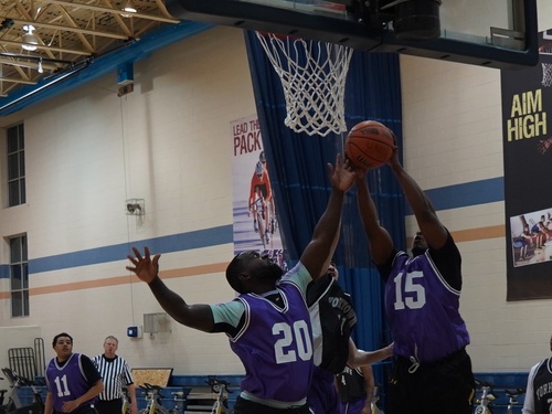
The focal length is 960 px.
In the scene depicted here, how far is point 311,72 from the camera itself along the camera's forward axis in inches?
445

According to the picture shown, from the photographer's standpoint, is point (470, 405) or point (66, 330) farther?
point (66, 330)

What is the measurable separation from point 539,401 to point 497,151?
5560 millimetres

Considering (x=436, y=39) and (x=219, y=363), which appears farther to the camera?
(x=219, y=363)

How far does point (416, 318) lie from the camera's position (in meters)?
4.99

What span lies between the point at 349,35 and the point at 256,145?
9.68 m

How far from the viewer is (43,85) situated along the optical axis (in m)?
19.2

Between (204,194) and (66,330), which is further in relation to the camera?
(66,330)

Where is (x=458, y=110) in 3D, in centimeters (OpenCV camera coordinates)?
(233, -122, 1223)

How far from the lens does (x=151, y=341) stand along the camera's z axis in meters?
16.9

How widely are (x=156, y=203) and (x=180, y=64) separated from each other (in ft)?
8.18

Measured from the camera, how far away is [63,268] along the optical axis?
1944 cm

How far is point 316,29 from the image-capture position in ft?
17.1

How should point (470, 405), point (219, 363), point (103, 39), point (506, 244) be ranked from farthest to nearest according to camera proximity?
point (103, 39)
point (219, 363)
point (506, 244)
point (470, 405)

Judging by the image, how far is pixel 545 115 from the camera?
440 inches

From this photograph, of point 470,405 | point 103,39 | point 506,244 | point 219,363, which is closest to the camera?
point 470,405

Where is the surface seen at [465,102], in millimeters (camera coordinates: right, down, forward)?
(2397, -1328, 12148)

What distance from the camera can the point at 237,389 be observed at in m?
14.8

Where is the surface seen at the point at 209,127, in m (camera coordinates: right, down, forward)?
(-1.11, -1.32, 15.98)

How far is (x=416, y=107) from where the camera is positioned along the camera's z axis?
42.1 ft

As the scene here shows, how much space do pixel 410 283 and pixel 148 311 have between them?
1249 cm

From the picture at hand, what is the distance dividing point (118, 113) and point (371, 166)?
13555 millimetres

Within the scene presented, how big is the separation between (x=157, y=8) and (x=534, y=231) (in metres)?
8.23
